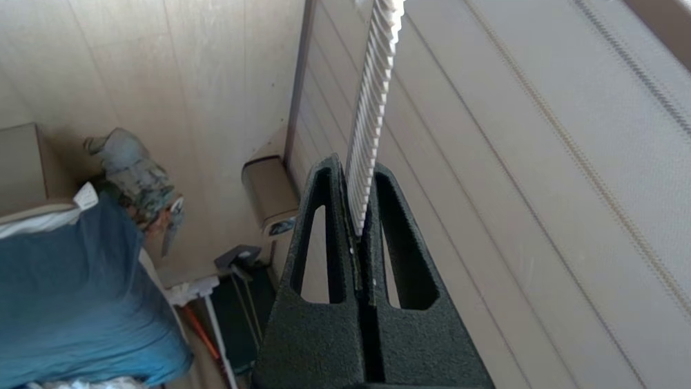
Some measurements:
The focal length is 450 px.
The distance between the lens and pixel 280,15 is 117.8 cm.
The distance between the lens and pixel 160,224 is 174.1 cm.
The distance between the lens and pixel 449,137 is 79.0 cm.
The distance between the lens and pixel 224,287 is 265.6 cm.
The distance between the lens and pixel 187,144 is 147.1 cm.
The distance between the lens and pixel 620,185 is 52.7 cm.
